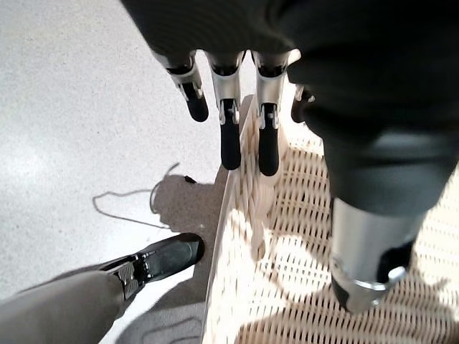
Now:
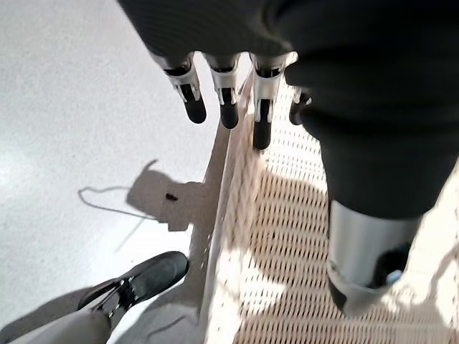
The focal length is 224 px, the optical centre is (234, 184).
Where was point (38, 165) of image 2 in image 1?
[65, 139]
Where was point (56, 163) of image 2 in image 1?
[82, 138]
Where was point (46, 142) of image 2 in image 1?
[75, 118]
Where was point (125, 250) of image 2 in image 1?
[141, 228]
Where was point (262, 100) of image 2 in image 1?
moved
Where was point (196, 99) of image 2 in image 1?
on the gripper
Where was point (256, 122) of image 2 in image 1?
moved
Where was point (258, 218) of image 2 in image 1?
[288, 177]
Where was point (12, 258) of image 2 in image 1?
[32, 226]
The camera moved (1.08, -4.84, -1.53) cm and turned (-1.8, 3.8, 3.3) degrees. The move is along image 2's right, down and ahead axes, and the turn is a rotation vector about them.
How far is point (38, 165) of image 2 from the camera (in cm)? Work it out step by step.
In image 1: (65, 139)
Lens distortion: small
Corrected for the turn = (65, 139) rotated by (1.8, -3.8, -3.3) degrees = (36, 140)
Shift in y = 140 - 165 = -25 px
Pixels from centre = 140 - 184 = -44 px
Depth = (focal length * move down - pixels from centre * move ahead) / shift = (224 * (-4.84) - (-44) * (-1.53)) / (-25) = (-1084.16 - 67.32) / (-25) = -1151.48 / (-25) = 46.1 cm
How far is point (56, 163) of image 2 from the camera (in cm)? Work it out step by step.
In image 1: (82, 138)
Lens distortion: small
Corrected for the turn = (82, 138) rotated by (1.8, -3.8, -3.3) degrees = (55, 138)
Shift in y = 138 - 163 = -25 px
Pixels from centre = 138 - 184 = -46 px
Depth = (focal length * move down - pixels from centre * move ahead) / shift = (224 * (-4.84) - (-46) * (-1.53)) / (-25) = (-1084.16 - 70.38) / (-25) = -1154.54 / (-25) = 46.2 cm
